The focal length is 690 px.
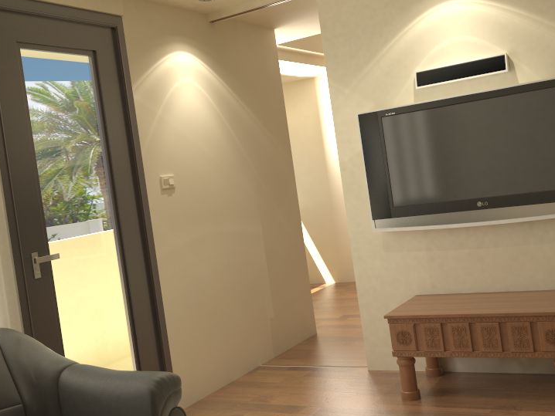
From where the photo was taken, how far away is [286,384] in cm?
454

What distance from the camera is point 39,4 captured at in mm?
3692

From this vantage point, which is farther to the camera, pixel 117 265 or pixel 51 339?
pixel 117 265

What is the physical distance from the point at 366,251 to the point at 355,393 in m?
0.90

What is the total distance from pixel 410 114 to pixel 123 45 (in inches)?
70.7

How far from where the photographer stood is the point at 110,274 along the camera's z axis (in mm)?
4021

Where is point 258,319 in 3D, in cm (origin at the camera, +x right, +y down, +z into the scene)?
(-14, 83, 514)

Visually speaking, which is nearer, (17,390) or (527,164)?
(17,390)

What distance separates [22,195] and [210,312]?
1610 millimetres

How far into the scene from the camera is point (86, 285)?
12.7 ft

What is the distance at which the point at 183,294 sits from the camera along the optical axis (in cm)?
446

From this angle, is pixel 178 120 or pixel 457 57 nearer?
pixel 457 57

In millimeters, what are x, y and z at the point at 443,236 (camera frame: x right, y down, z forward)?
(1024, 177, 4197)

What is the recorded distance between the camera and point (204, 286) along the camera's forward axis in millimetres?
4644

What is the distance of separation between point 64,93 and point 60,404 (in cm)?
175

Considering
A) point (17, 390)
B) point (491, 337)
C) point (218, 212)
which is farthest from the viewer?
point (218, 212)

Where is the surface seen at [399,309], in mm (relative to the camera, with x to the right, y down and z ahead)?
(712, 591, 3996)

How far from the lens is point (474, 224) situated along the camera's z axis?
3.98 meters

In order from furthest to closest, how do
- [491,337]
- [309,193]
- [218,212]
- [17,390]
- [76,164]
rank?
1. [309,193]
2. [218,212]
3. [76,164]
4. [491,337]
5. [17,390]

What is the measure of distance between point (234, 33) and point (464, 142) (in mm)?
2140

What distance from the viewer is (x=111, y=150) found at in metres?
4.07

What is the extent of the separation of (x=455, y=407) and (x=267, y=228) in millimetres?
2185

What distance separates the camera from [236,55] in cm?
523
